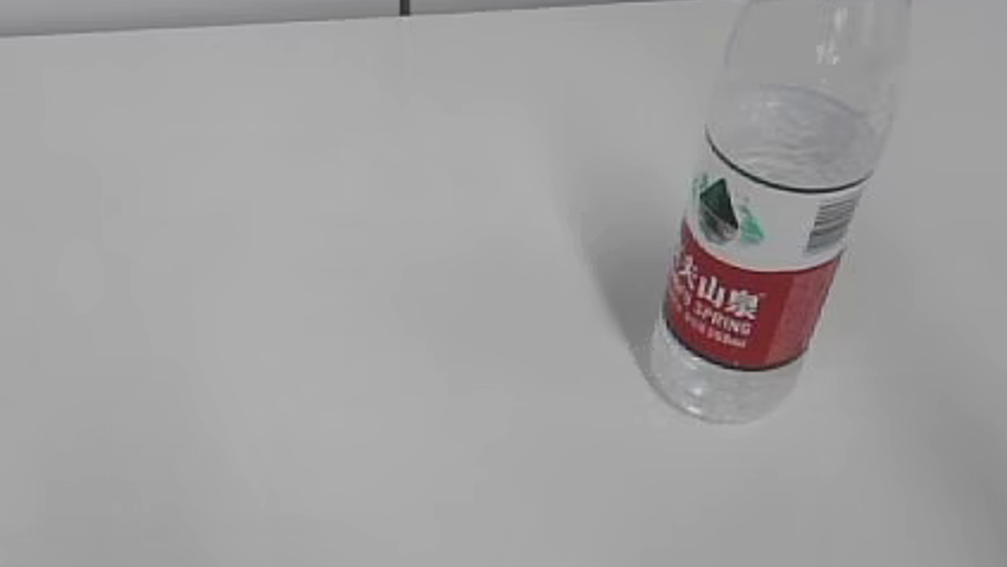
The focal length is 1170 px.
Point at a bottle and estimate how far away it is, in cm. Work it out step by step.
Location: (777, 177)
Edges: (705, 130), (873, 173)
Size in pixels = sqrt((873 - 705)^2 + (173 - 130)^2) = 173 px
Actual size: about 5.8 cm
Distance from the camera = focal length * actual size / size in pixels = 1170 * 5.8 / 173 = 39.2 cm
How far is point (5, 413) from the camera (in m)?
0.47
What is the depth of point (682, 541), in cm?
44.3
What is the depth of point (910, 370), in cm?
51.5
